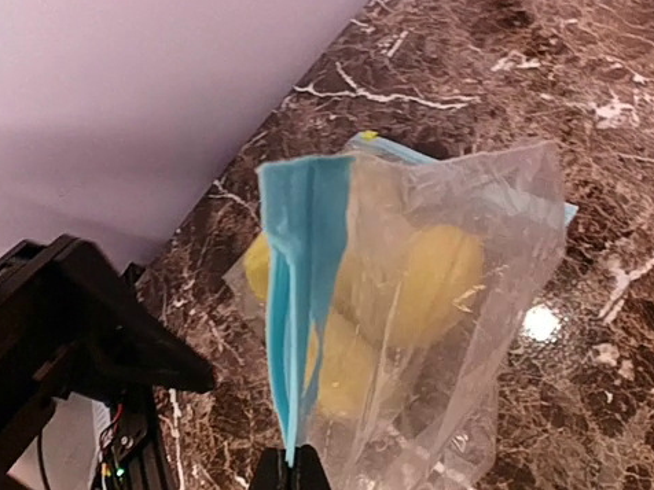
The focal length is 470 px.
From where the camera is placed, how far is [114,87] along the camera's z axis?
52.3 centimetres

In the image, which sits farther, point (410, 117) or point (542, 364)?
point (410, 117)

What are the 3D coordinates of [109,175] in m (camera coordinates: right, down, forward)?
(-0.287, -0.092, 0.572)

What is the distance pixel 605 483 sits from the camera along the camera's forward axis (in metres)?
0.183

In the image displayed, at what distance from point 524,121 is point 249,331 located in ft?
0.939

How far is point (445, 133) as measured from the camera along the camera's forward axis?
0.365m

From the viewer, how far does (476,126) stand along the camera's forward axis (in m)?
0.347

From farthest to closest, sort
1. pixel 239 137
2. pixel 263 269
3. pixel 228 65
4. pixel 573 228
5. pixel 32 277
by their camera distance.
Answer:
pixel 239 137, pixel 228 65, pixel 263 269, pixel 573 228, pixel 32 277

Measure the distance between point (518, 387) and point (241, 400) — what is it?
0.756 feet

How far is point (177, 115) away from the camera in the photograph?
574 mm

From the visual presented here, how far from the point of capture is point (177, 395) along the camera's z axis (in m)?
0.438

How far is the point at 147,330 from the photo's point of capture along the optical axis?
0.163 metres

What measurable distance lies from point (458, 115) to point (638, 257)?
192 mm

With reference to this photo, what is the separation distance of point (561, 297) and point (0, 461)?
28.9cm

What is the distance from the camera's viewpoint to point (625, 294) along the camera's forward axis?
0.719 feet

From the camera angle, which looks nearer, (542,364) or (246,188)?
(542,364)

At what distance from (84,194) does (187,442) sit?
0.364m

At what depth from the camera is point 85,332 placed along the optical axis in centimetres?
18.2

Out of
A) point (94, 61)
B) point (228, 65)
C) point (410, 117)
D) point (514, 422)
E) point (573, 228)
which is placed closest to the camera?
point (514, 422)

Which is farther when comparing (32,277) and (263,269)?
(263,269)

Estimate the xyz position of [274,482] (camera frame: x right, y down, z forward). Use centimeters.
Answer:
(-0.9, 4.3, 7.8)

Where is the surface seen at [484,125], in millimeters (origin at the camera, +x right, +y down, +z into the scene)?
(122, -90, 341)

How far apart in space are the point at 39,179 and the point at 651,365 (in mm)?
652
